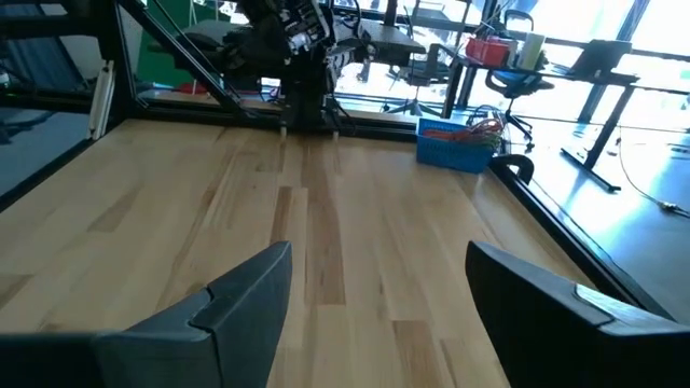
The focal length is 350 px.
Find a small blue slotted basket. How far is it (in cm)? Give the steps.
Location: (454, 155)
Endpoints: (418, 138), (493, 153)
Span in the image = √((493 − 418)² + (153 − 138)²) = 76 px
Physical span ≈ 14.4 cm
Distance from the camera = focal length × physical span ÷ span in the image = 350 × 14.4 ÷ 76 = 66.3 cm
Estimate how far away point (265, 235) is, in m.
0.442
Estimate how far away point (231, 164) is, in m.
0.581
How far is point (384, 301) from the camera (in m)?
0.375
